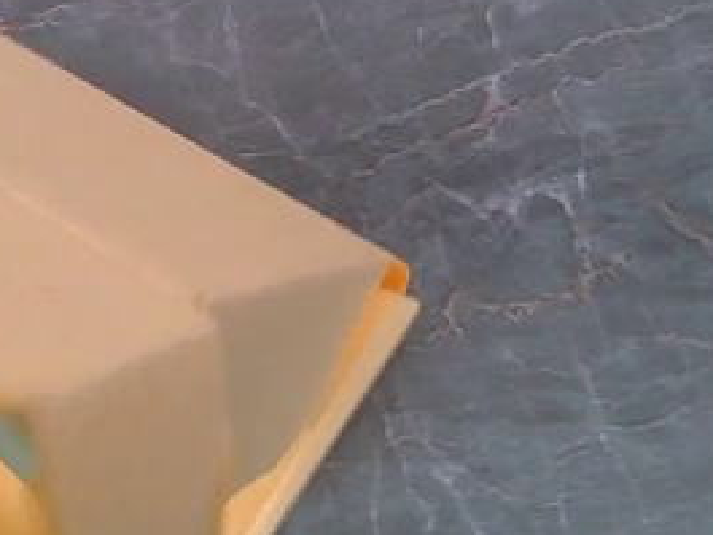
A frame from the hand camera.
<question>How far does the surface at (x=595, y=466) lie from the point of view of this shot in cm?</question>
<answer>It's roughly 24.3 cm from the lens.</answer>
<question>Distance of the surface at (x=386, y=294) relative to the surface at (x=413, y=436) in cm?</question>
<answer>Roughly 3.3 cm in a straight line.</answer>
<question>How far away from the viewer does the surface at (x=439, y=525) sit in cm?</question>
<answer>Estimated at 24.1 cm.</answer>
